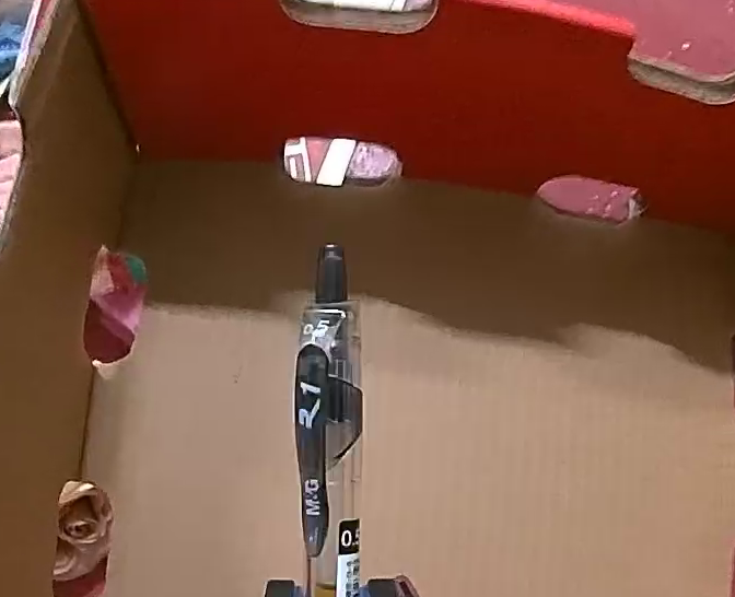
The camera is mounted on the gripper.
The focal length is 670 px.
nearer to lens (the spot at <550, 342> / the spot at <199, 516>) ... spot at <199, 516>
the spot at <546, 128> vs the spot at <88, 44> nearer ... spot at <88, 44>
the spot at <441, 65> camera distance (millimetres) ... 182
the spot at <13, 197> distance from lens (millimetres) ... 142
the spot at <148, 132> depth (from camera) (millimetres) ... 217
